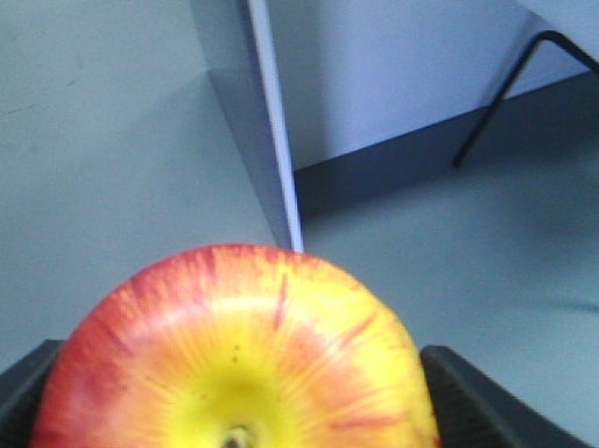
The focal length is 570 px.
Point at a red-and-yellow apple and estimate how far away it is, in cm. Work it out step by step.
Pixel: (240, 411)
Opposite edges: (44, 391), (428, 391)
Span in the image = 428 - 44 = 384 px
Actual span ≈ 6.9 cm
Depth = focal length × actual span / span in the image = 570 × 6.9 / 384 = 10.2 cm
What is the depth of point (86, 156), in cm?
162.5
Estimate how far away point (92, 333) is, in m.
0.104
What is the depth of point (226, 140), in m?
1.572
